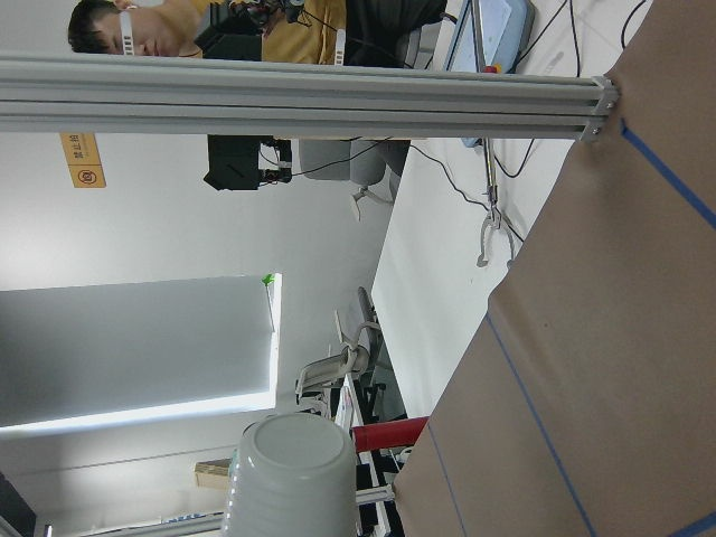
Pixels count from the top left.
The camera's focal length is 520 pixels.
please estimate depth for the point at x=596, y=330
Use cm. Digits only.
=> 62.4
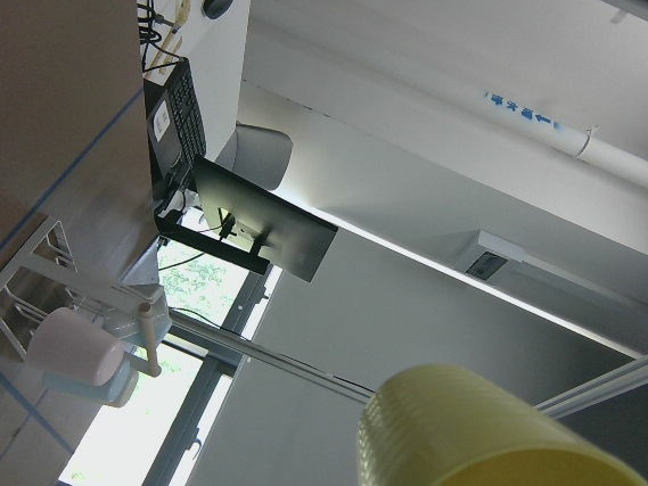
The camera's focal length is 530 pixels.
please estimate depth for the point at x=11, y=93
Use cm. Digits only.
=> 50.5
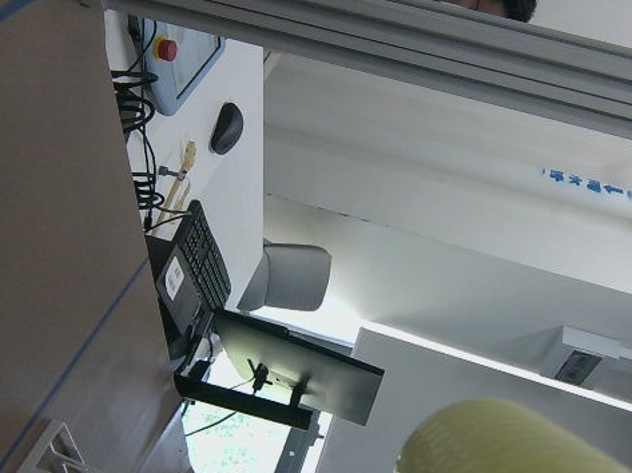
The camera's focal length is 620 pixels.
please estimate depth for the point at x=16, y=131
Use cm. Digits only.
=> 52.6
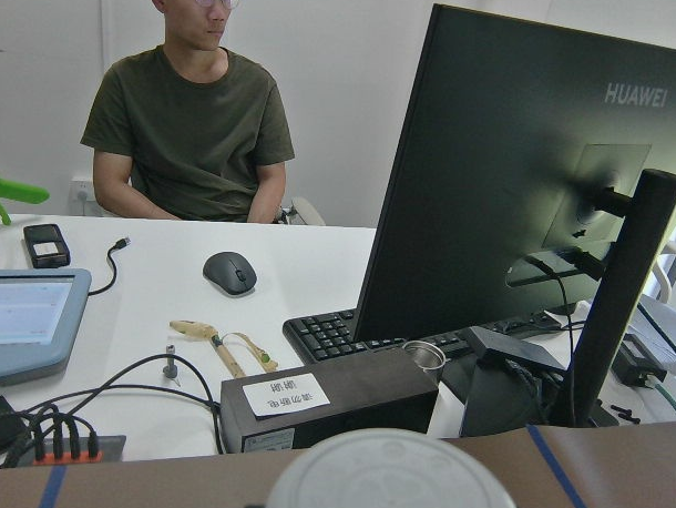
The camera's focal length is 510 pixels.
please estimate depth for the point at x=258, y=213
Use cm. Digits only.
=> 136.1
